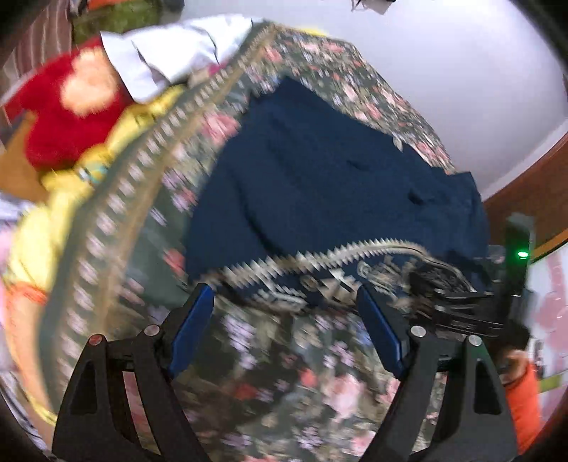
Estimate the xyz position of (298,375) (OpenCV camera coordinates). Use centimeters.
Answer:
(1.3, 13.1, 16.3)

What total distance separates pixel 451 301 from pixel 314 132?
22.4 centimetres

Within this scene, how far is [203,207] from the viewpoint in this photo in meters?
0.172

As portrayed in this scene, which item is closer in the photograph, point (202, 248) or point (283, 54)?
point (202, 248)

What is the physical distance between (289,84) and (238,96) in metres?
0.098

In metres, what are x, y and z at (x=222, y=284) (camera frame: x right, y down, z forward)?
(-0.046, 0.042, 0.156)

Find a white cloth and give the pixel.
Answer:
(174, 53)

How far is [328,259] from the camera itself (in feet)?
0.536

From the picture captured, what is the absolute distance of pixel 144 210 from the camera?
0.144 m

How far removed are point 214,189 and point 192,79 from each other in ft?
0.835

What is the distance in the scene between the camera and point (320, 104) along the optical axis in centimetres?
23.8

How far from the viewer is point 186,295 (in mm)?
142

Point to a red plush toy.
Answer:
(67, 120)

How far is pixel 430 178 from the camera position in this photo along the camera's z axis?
26.2cm

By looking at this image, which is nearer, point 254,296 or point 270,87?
point 254,296

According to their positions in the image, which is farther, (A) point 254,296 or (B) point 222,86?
(B) point 222,86

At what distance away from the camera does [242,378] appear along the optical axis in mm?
143

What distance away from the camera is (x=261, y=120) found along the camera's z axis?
0.210m

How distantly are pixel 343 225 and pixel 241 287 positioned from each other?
0.100 metres
